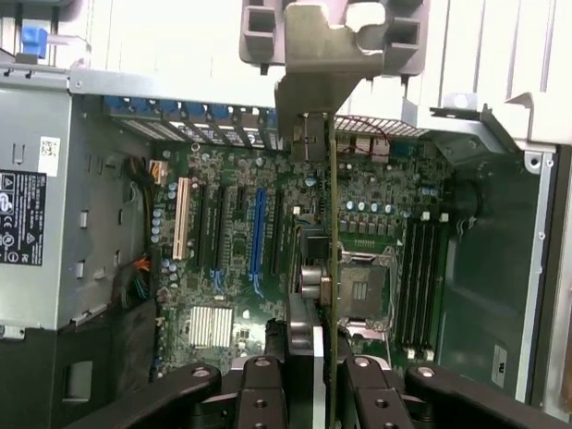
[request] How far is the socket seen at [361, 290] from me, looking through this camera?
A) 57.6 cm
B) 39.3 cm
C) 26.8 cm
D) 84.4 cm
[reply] B)
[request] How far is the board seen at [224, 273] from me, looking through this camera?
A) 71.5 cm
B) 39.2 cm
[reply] B)
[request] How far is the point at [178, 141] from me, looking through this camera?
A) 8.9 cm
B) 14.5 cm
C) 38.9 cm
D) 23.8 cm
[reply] C)
